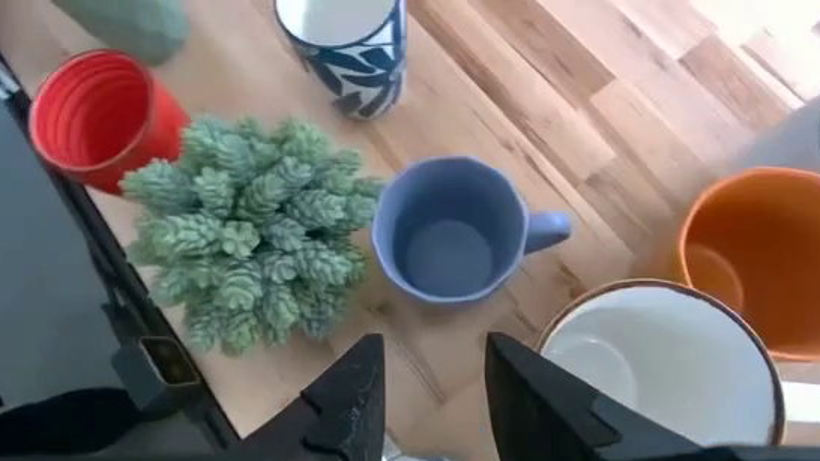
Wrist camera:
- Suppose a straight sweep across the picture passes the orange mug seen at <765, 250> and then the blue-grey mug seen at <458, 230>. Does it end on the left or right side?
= left
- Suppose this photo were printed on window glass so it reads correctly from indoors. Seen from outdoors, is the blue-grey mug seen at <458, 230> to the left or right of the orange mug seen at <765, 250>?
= right
